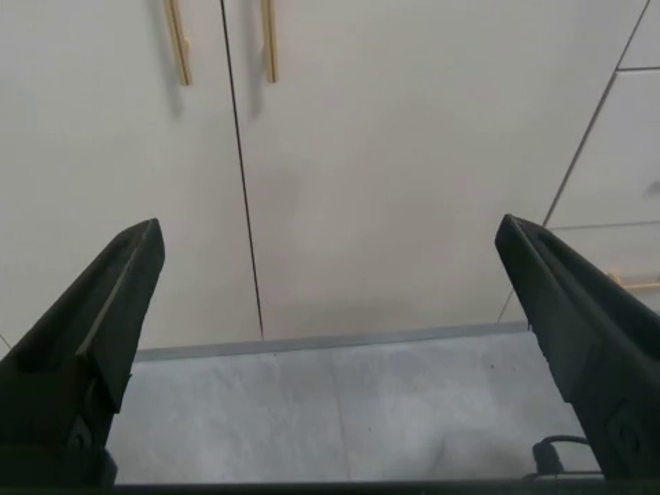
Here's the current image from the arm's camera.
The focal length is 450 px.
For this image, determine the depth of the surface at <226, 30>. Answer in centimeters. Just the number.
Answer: 40.4
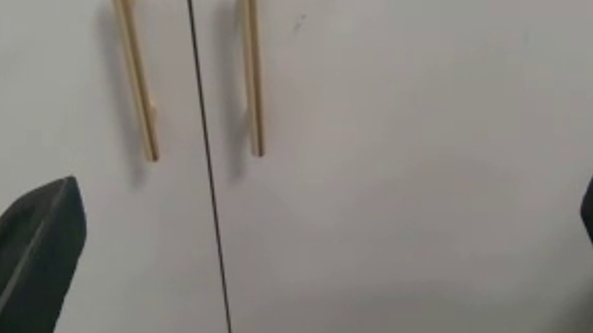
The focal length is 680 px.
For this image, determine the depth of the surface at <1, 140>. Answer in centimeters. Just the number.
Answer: 50.8
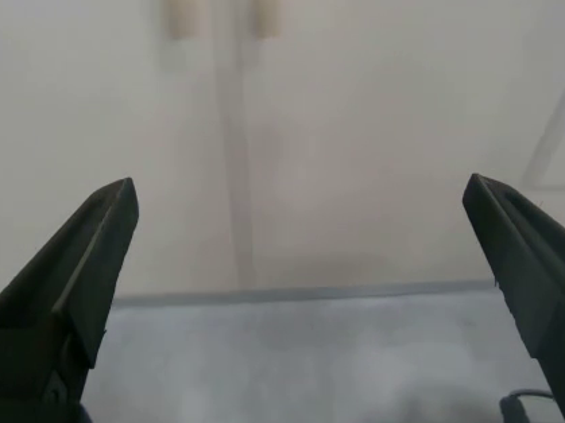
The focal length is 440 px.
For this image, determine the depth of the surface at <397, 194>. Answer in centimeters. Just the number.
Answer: 62.4
